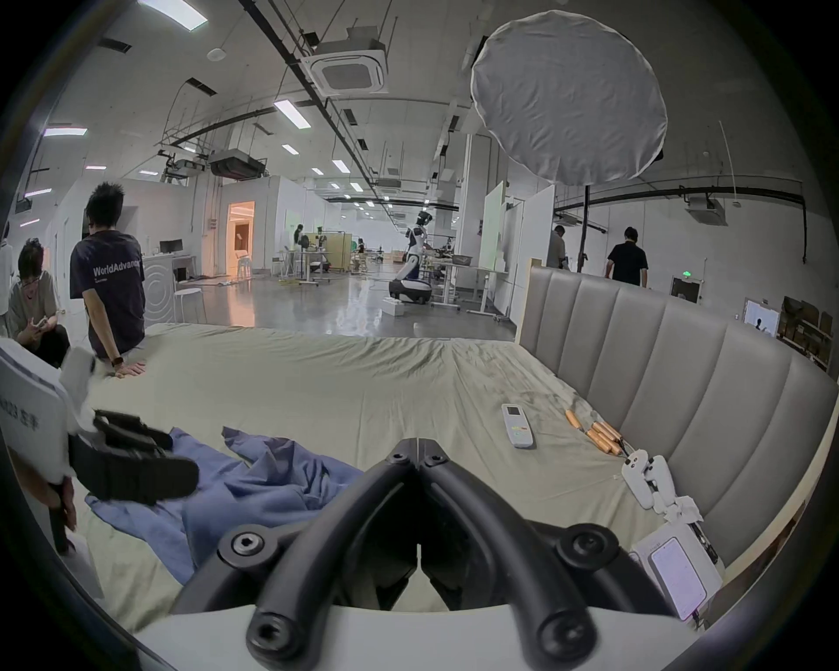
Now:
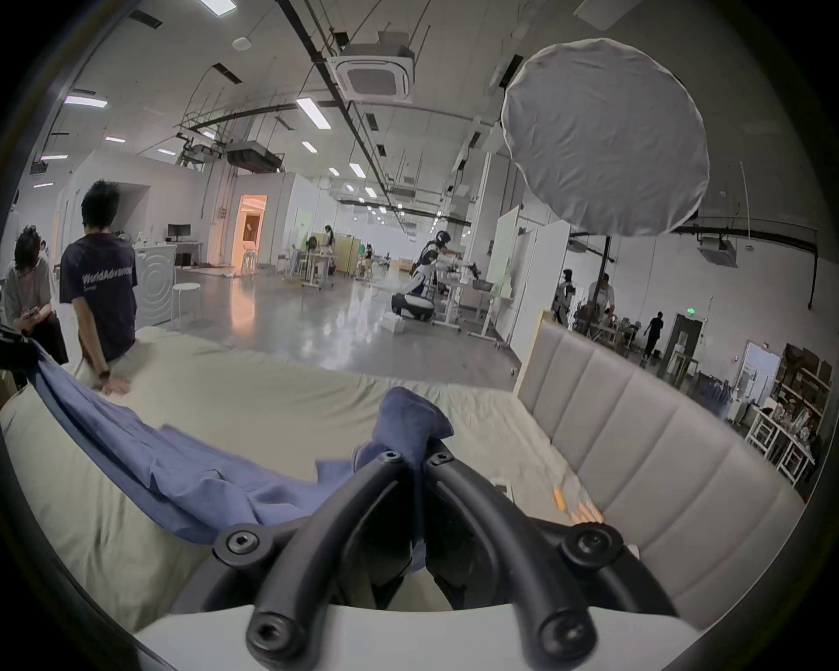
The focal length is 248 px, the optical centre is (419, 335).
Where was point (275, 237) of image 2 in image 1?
[267, 242]
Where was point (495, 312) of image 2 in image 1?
[492, 288]
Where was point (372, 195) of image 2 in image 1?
[359, 189]
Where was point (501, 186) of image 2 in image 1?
[485, 166]
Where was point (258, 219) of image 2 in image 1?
[247, 227]
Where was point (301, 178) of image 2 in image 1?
[286, 180]
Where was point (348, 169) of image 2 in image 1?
[332, 167]
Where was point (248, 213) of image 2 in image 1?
[237, 222]
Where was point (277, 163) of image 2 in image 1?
[260, 168]
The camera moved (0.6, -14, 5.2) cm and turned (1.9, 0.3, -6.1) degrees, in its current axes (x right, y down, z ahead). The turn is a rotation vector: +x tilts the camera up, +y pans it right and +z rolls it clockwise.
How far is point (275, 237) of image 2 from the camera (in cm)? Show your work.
Same point in image 1: (267, 242)
Lens distortion: too large to triangulate
Depth ≈ 582.9 cm
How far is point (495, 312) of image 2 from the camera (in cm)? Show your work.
Same point in image 1: (492, 288)
Lens distortion: small
With the camera's turn undone = (492, 288) rotated by (-1.9, -0.3, 6.1) degrees = (494, 304)
Disparity in y = 304 - 312 = -8 px, too small to triangulate
Depth ≈ 437.2 cm
